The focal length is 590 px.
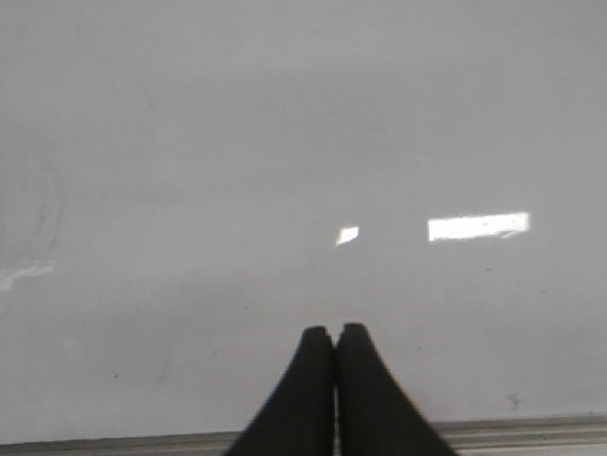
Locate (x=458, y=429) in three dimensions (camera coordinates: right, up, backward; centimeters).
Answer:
(4.9, -6.3, -18.7)

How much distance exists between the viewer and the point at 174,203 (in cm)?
19.6

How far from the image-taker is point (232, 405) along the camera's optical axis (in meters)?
0.197

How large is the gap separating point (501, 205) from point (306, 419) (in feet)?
0.409

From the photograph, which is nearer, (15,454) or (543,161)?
(543,161)

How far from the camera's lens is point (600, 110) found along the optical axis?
0.178m

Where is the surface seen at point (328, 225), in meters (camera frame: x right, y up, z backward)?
(0.008, 0.001, -0.190)

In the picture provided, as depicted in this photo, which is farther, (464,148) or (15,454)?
(15,454)

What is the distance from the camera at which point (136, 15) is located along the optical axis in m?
0.193

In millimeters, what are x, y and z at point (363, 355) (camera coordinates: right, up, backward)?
(10, -21, -98)

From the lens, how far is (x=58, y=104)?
198mm

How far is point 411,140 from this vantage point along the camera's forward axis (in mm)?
186

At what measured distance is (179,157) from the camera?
0.195 meters

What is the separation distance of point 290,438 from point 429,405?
0.124 meters

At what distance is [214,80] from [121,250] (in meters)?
0.064

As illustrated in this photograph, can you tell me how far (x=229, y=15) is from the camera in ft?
0.621

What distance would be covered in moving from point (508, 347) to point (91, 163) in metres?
0.147

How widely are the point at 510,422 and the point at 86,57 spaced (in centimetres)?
17.9

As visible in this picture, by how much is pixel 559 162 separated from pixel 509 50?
3.8cm

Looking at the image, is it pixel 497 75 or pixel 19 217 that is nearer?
pixel 497 75

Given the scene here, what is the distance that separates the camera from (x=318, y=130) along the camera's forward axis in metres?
0.189
